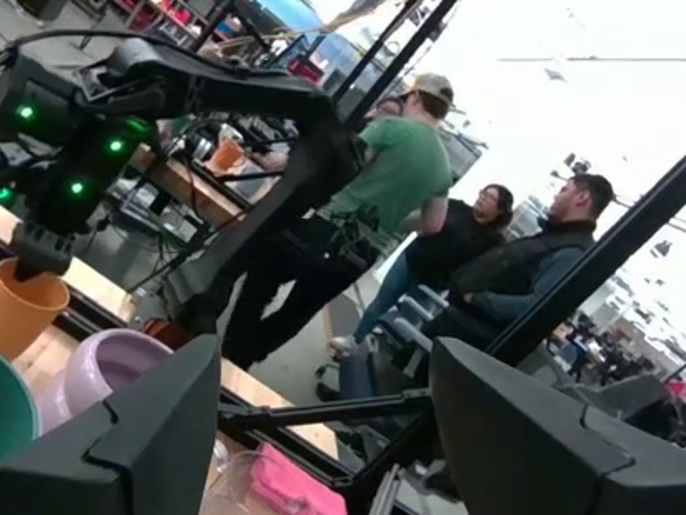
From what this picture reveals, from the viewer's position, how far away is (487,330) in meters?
2.48

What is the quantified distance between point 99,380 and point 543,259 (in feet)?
7.87

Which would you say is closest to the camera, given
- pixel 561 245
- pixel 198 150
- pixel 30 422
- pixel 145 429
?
pixel 145 429

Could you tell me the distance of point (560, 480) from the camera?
0.07m

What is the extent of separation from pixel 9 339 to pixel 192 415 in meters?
0.53

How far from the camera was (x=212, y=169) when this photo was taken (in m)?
1.77

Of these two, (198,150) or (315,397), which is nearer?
(198,150)

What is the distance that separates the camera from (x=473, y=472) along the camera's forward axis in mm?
88

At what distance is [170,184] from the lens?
160.5cm

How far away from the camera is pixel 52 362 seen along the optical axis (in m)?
0.60

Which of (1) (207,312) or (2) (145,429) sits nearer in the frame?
(2) (145,429)

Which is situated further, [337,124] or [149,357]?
[337,124]

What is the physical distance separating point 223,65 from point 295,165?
0.444 feet

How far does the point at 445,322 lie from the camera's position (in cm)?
261.4

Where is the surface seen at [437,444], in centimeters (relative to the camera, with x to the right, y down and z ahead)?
(13.2, 26.5, 77.6)

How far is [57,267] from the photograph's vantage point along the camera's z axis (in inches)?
19.58

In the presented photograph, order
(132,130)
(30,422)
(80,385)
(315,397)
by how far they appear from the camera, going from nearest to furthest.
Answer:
(30,422) → (80,385) → (132,130) → (315,397)

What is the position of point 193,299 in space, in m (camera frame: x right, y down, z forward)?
(-0.192, 0.054, 0.678)

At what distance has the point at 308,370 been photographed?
309.7cm

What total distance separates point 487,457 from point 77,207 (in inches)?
19.77

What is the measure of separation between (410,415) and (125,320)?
0.43m

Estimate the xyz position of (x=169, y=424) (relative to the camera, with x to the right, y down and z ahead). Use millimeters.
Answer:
(-23, 22, 68)
